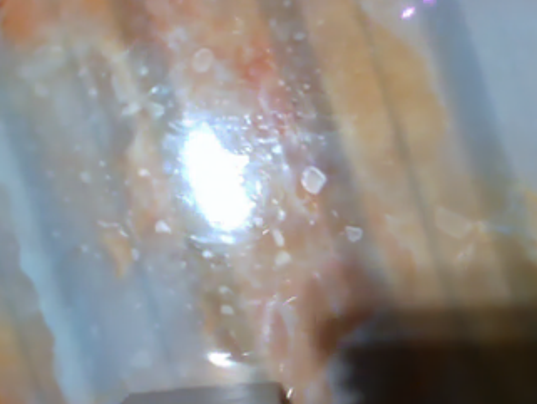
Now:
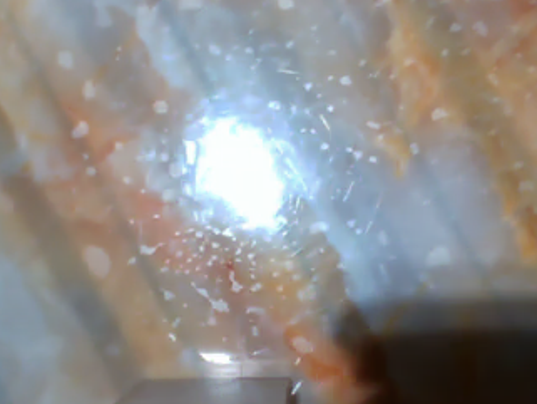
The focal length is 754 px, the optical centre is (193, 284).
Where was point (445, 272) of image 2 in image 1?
[142, 370]
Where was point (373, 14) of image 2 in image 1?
[119, 118]
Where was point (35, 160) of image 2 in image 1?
out of view
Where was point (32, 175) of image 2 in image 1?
out of view
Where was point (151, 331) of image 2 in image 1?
out of view
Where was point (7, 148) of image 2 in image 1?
out of view
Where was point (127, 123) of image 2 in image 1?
out of view
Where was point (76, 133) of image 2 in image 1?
out of view
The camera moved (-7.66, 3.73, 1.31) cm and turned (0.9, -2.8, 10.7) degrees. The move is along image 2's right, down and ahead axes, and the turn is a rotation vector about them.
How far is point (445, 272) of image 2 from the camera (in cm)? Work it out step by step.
In image 1: (142, 370)
Lens distortion: small
Without the rotation = (142, 370) rotated by (-0.9, 2.8, -10.7) degrees = (197, 386)
Disparity in x = 197 − 445 = -248 px
Pixels from centre = 197 − 193 = 4 px
Depth = (focal length × move right − pixels from centre × move ahead) / disparity = (754 × (-7.66) − 4 × 1.31) / (-248) = (-5775.64 − 5.24) / (-248) = -5780.88 / (-248) = 23.3 cm
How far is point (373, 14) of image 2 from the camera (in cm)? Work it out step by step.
In image 1: (119, 118)
Lens distortion: small
Without the rotation = (119, 118) rotated by (-0.9, 2.8, -10.7) degrees = (128, 144)
Disparity in x = 128 − 373 = -245 px
Pixels from centre = 128 − 193 = -65 px
Depth = (focal length × move right − pixels from centre × move ahead) / disparity = (754 × (-7.66) − (-65) × 1.31) / (-245) = (-5775.64 − (-85.15)) / (-245) = -5690.49 / (-245) = 23.2 cm
